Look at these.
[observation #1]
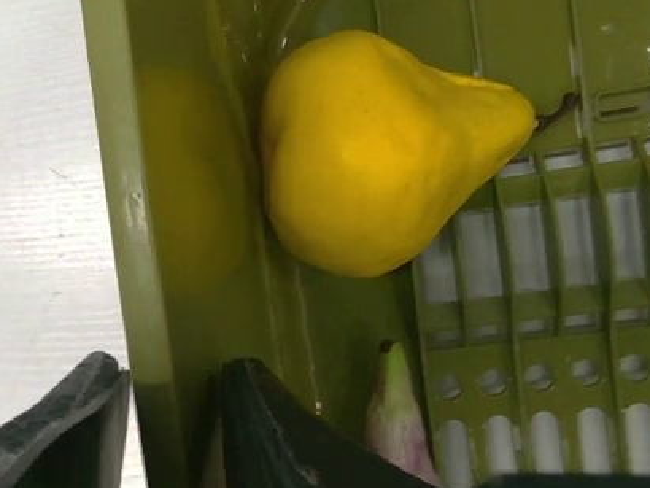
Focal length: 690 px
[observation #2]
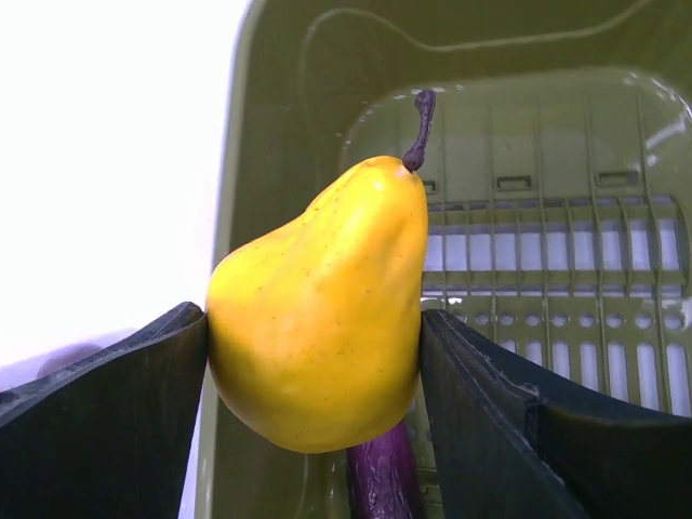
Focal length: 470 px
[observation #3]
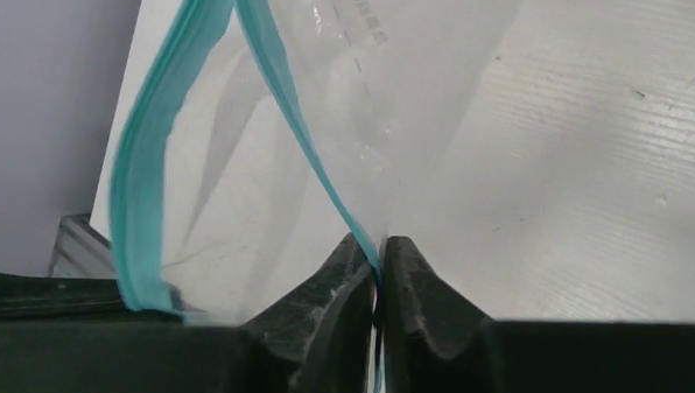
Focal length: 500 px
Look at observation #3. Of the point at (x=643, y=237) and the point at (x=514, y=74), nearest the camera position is the point at (x=643, y=237).
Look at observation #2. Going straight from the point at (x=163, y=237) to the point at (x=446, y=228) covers 24 centimetres.
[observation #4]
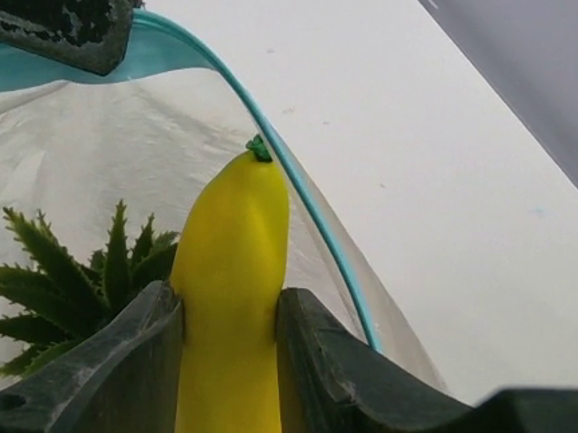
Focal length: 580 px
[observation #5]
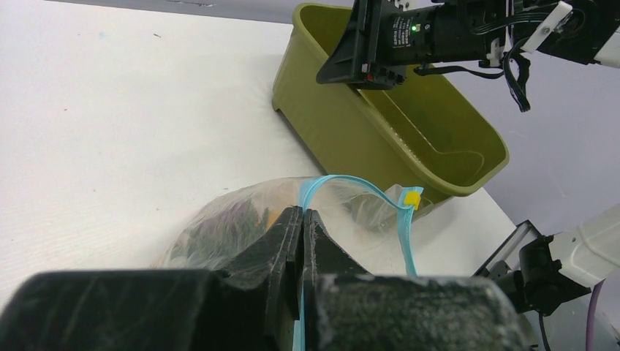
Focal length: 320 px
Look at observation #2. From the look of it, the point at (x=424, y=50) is 31 centimetres from the camera.
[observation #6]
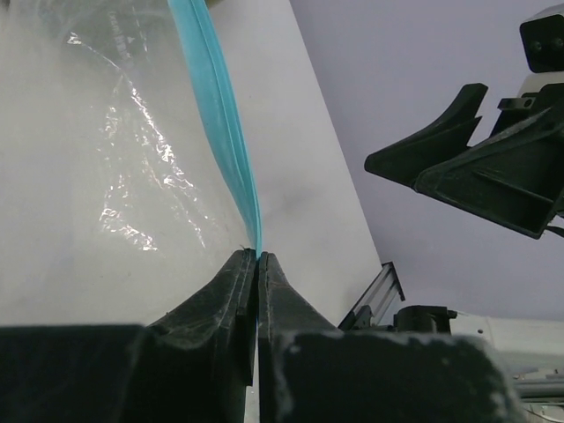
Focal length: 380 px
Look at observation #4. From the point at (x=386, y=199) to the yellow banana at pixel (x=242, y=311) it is 39 centimetres.
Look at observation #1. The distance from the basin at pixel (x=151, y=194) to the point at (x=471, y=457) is 19 centimetres.
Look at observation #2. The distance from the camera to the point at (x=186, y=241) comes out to 40 centimetres.
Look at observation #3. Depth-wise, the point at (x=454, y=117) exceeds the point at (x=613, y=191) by 6 centimetres.
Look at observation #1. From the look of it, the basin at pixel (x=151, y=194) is 12 centimetres from the camera.
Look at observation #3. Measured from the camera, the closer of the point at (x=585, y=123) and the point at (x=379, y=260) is the point at (x=379, y=260).
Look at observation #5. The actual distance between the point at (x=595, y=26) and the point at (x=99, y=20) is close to 64 centimetres.
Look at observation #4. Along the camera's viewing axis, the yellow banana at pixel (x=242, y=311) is 13 centimetres out.
